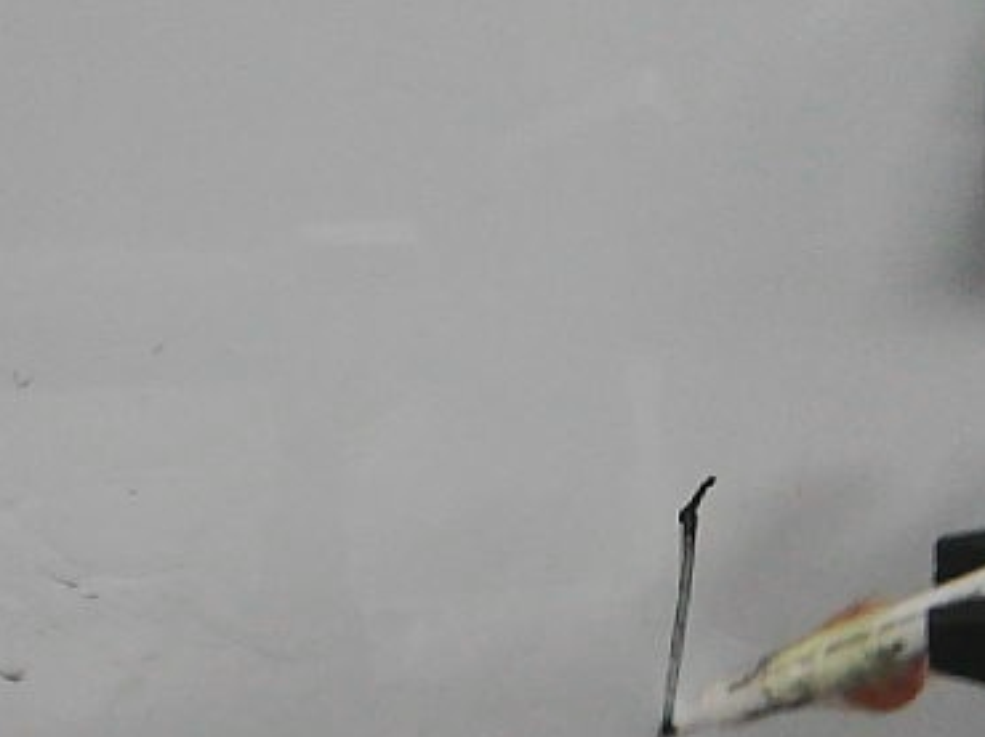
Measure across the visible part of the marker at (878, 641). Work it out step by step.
True span ≈ 1.9 cm
Endpoints: (867, 611), (893, 678)
Apparent span = √((893 - 867)² + (678 - 611)²) = 72 px
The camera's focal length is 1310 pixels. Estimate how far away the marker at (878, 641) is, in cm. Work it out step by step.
Distance from the camera = focal length · true span / apparent span = 1310 · 1.9 / 72 = 34.6 cm
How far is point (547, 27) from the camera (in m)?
0.30
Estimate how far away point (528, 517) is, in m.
0.35
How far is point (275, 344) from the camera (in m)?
0.31
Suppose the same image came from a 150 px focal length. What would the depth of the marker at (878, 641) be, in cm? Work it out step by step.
Distance from the camera = focal length · true span / apparent span = 150 · 1.9 / 72 = 4.0 cm
